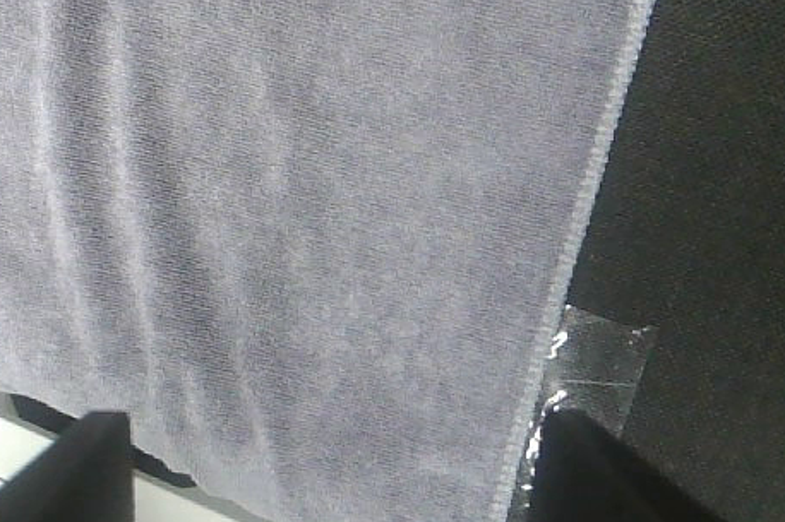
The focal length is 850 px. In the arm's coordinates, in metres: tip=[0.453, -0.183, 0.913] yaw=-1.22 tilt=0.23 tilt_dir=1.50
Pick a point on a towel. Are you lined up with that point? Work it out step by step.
Towel: at (211, 129)
Spot straight below the gripper: (428, 216)
Offset right in the image ≈ -0.074 m
Offset up in the image ≈ 0.025 m
Image right, in the arm's axes = (cos(yaw), sin(yaw)) = (cos(-1.22), sin(-1.22)) = (0.344, -0.939)
Image up, in the arm's axes = (-sin(yaw), cos(yaw)) = (0.939, 0.344)
Move = offset right × image right + offset up × image up = -0.074 × (0.344, -0.939) + 0.025 × (0.939, 0.344) = (-0.002, 0.078) m
New position = tip + move = (0.453, -0.183) + (-0.002, 0.078) = (0.451, -0.105) m
Length of the move = √((-0.002)² + 0.078²) = 0.078 m
Lined up (within 0.02 m)? 0.078 ≥ 0.02, so no
